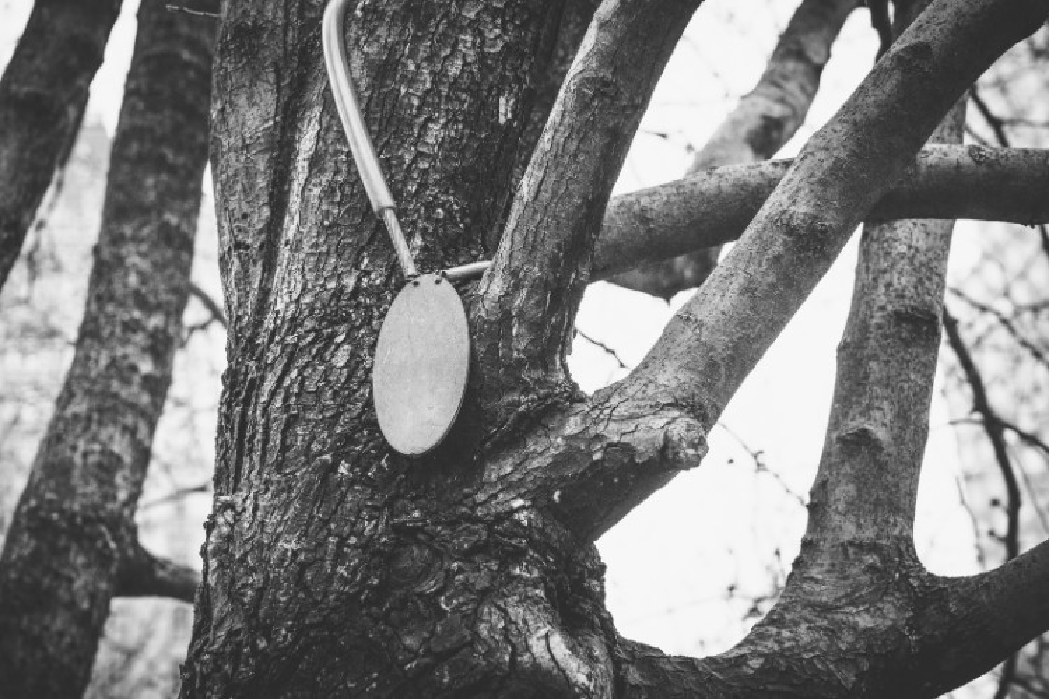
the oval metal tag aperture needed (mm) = 61
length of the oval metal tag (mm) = 120
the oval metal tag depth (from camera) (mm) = 1027
